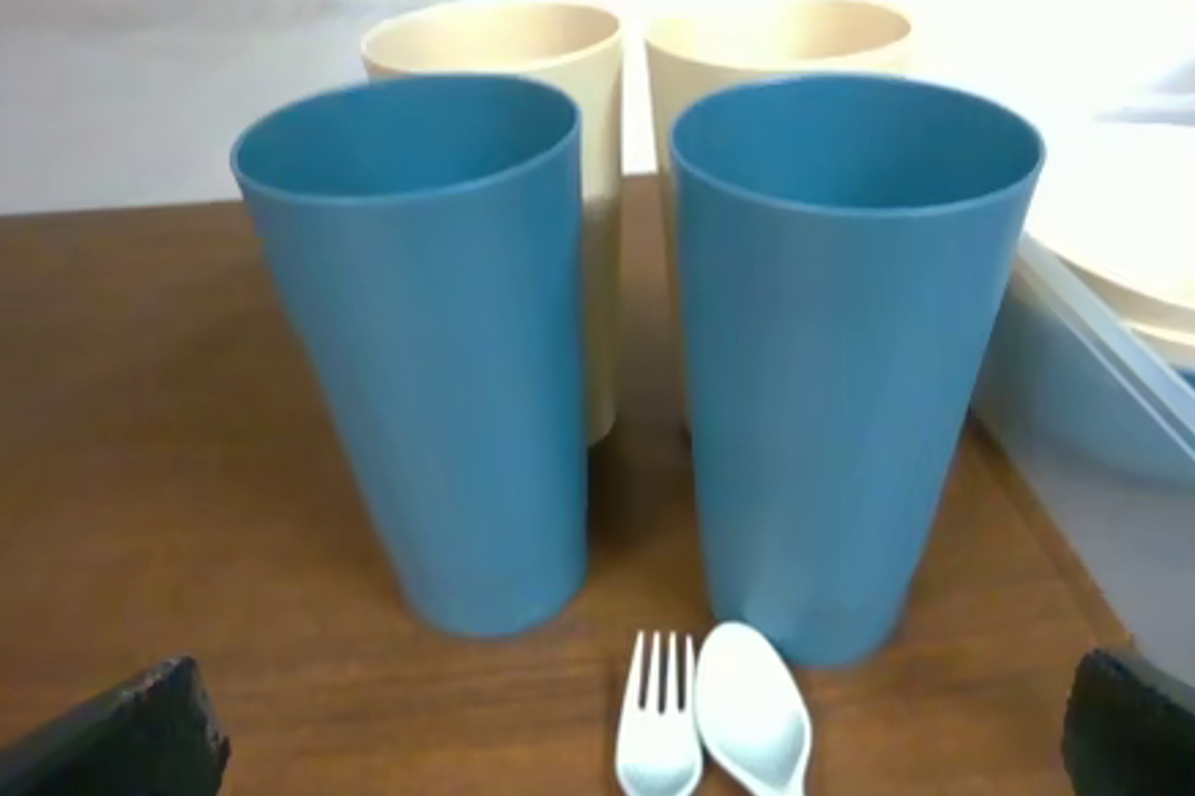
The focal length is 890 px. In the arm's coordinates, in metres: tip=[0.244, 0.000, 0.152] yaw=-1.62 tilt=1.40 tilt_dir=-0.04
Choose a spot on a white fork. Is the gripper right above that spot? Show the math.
White fork: at (657, 723)
Going straight down, the gripper lands: below the picture
Offset right in the picture ≈ -0.003 m
Offset up in the picture ≈ 0.102 m
Picture right, in the arm's axes = (cos(yaw), sin(yaw)) = (cos(-1.62), sin(-1.62)) = (-0.049, -0.999)
Picture up, in the arm's axes = (-sin(yaw), cos(yaw)) = (0.999, -0.049)
Move = offset right * picture right + offset up * picture up = -0.003 * (-0.049, -0.999) + 0.102 * (0.999, -0.049) = (0.102, -0.002) m
Goal = tip + move = (0.244, 0.000) + (0.102, -0.002) = (0.346, -0.002) m
Length of the move = sqrt(0.102^2 + (-0.002)^2) = 0.102 m
Lined up (within 0.02 m)? 0.102 >= 0.02, so no
